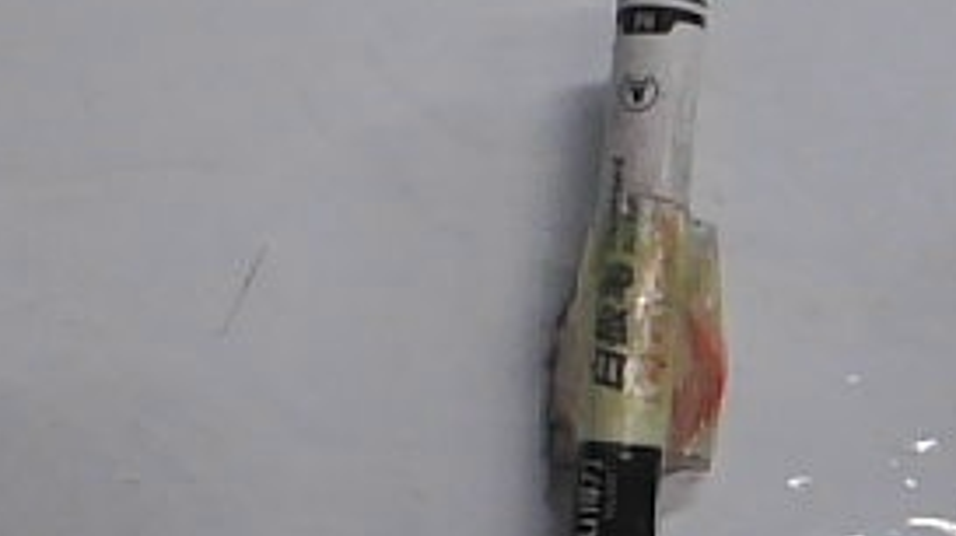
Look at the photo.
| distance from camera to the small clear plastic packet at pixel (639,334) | 11.2 inches |
